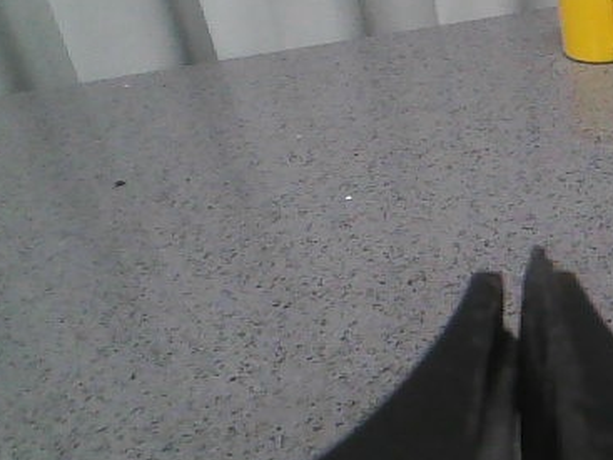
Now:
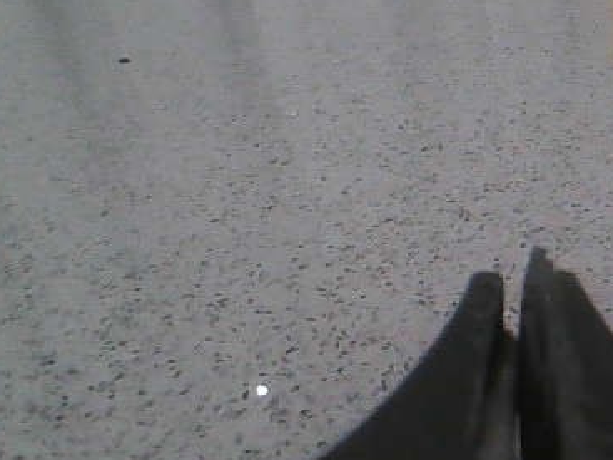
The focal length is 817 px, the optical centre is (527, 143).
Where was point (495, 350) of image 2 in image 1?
on the gripper
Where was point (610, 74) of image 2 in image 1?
[569, 180]
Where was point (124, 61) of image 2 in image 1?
[120, 183]
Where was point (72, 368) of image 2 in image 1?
out of view
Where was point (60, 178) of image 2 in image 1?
[84, 333]
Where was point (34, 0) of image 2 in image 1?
[16, 102]
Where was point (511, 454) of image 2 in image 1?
on the gripper
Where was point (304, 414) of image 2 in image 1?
out of view
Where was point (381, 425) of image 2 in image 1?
on the gripper
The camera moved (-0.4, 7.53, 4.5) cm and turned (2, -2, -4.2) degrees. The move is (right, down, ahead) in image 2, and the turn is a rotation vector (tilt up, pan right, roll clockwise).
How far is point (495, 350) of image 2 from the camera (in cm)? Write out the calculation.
In image 1: it moves with the camera, so can't triangulate
Depth by eye: about 9.9 cm
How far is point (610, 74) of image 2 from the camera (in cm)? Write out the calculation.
In image 1: (569, 180)
Lens distortion: small
With the camera's turn undone = (569, 180) rotated by (-2, 2, 4.2) degrees = (594, 213)
Parallax in y = 213 - 74 = 139 px
Pixels from centre = 213 - 143 = 70 px
Depth = (focal length * move down - pixels from centre * move ahead) / parallax = (817 * 7.53 - 70 * 4.5) / 139 = (6152.01 - 315) / 139 = 5837.01 / 139 = 42.0 cm
